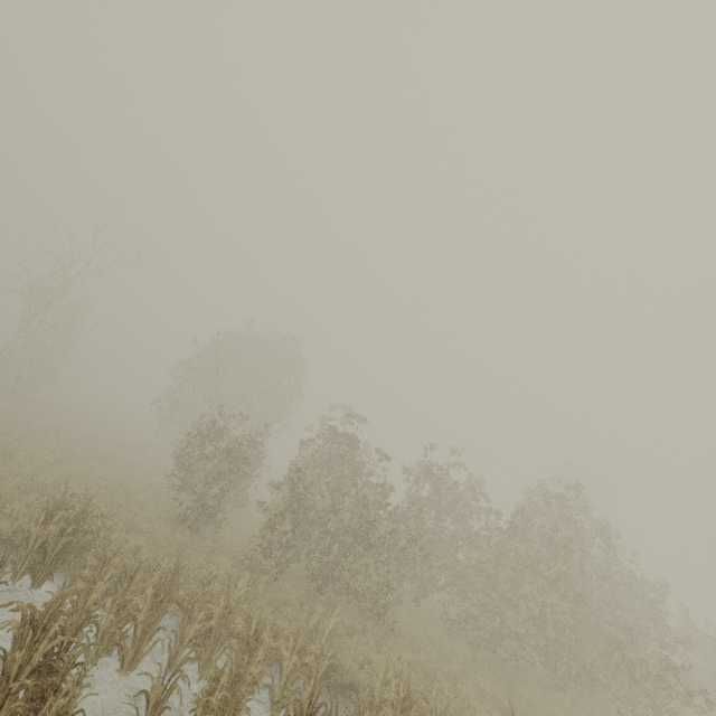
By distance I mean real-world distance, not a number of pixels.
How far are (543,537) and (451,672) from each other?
228 inches

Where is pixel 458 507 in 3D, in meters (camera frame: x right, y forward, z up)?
(4.12, 14.72, -6.14)

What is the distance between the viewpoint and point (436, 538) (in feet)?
49.6

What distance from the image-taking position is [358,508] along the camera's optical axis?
45.0 feet

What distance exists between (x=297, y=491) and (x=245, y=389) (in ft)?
55.5

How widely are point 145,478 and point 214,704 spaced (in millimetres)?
17795

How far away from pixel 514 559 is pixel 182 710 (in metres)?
12.3

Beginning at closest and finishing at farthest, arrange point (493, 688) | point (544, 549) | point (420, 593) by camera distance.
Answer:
point (493, 688) < point (544, 549) < point (420, 593)

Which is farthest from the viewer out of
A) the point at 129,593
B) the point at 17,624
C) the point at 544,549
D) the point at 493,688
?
the point at 544,549

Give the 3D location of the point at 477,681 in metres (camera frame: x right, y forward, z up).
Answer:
(3.52, 10.56, -9.56)

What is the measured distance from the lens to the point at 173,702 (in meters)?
6.70

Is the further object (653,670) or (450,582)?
(450,582)

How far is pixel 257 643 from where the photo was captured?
22.4 feet

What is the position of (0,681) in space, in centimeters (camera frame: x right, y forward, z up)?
(-510, 511, -462)

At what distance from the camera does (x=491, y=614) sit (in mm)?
13633

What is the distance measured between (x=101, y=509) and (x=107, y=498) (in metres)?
6.50

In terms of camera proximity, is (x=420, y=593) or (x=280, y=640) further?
(x=420, y=593)

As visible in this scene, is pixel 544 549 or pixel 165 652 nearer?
pixel 165 652

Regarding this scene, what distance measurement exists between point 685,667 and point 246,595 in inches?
533

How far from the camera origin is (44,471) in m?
13.9

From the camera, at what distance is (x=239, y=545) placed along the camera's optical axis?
14664 millimetres

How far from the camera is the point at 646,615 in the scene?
14805 mm
